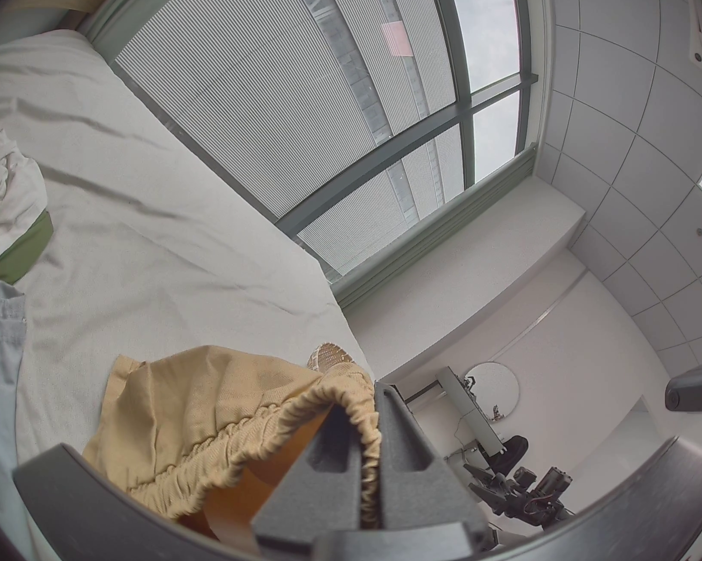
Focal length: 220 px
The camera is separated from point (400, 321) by 80.6in.
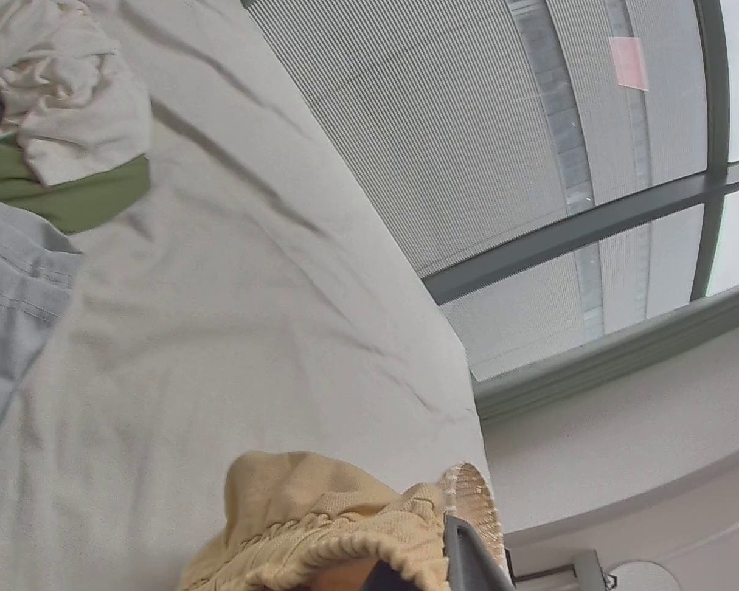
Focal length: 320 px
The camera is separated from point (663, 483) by 42.2in.
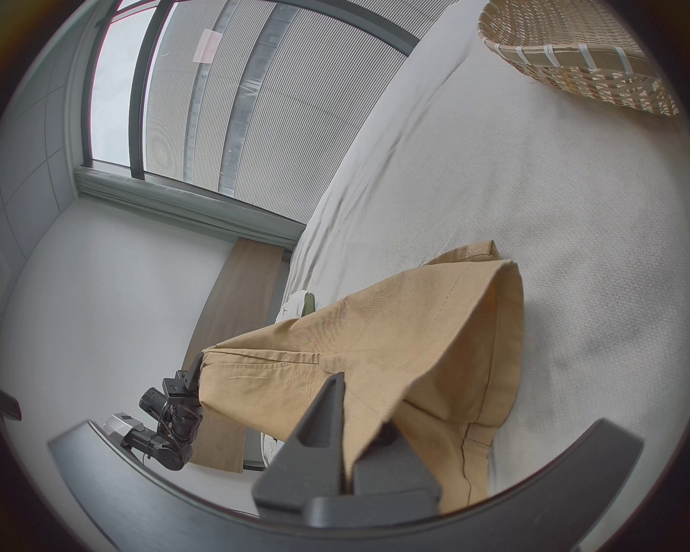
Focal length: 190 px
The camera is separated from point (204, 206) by 43.2in.
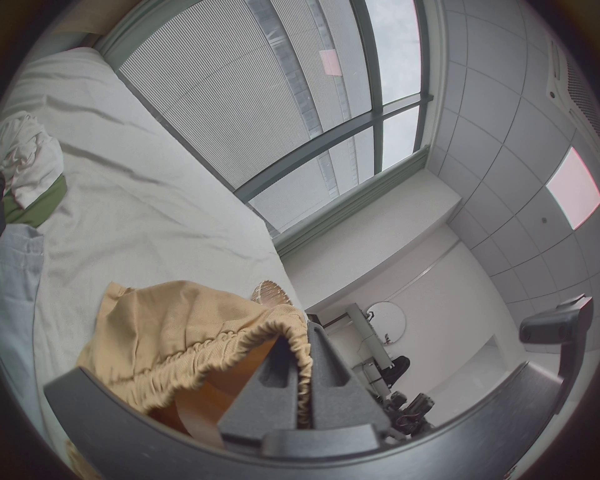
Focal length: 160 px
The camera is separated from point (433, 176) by 79.6in.
